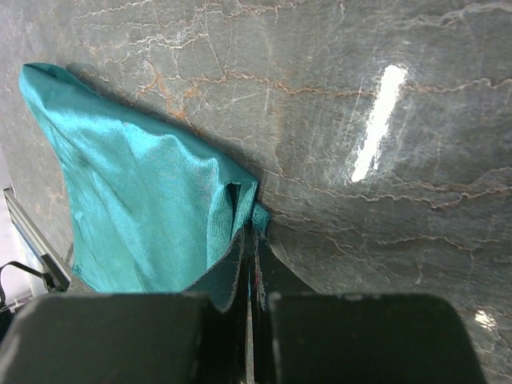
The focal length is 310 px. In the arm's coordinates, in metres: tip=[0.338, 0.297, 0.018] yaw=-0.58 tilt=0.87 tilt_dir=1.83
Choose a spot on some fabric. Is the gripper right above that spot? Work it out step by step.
Fabric: at (161, 202)
Going straight down, the gripper lands at: (259, 232)
Error right in the picture ≈ -0.072 m
Error up in the picture ≈ 0.001 m
Picture right, in the arm's axes = (cos(yaw), sin(yaw)) = (cos(-0.58), sin(-0.58)) = (0.836, -0.548)
Picture up, in the arm's axes = (-sin(yaw), cos(yaw)) = (0.548, 0.836)
Move = error right * picture right + error up * picture up = -0.072 * (0.836, -0.548) + 0.001 * (0.548, 0.836) = (-0.060, 0.040) m
Goal = tip + move = (0.338, 0.297) + (-0.060, 0.040) = (0.278, 0.337) m
Distance to move = sqrt((-0.060)^2 + 0.040^2) = 0.072 m
Lined up (within 0.02 m)? 0.072 >= 0.02, so no
